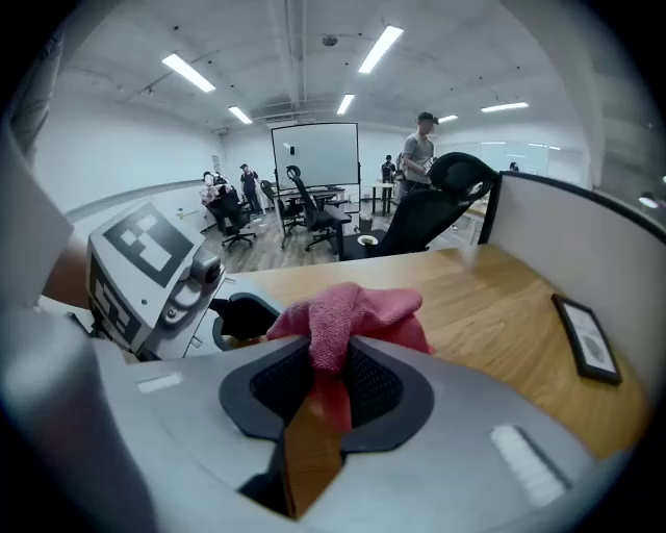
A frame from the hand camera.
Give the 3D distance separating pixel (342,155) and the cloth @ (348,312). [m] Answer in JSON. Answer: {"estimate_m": 2.50}
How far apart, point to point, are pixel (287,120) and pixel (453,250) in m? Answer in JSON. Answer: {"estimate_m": 5.88}
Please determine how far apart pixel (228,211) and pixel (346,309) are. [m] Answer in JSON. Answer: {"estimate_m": 2.65}
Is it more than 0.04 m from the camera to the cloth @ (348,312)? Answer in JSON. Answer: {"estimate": true}
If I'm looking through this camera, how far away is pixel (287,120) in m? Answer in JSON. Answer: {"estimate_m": 3.84}
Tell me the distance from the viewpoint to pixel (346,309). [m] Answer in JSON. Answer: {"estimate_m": 0.10}
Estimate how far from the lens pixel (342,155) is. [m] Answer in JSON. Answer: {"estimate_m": 2.03}
